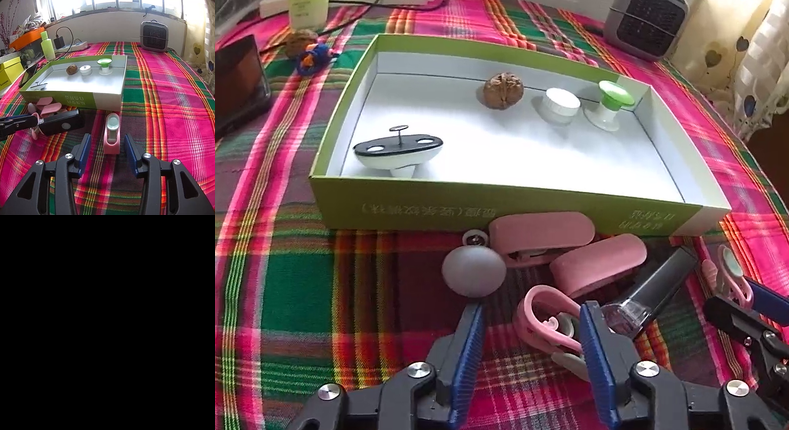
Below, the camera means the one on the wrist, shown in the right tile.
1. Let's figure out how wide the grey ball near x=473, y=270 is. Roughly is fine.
Roughly 24 mm
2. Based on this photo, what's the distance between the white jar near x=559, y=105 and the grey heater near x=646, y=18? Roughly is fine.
Roughly 315 mm
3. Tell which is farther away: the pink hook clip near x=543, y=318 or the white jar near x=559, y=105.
The white jar
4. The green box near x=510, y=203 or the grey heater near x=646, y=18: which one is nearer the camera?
The green box
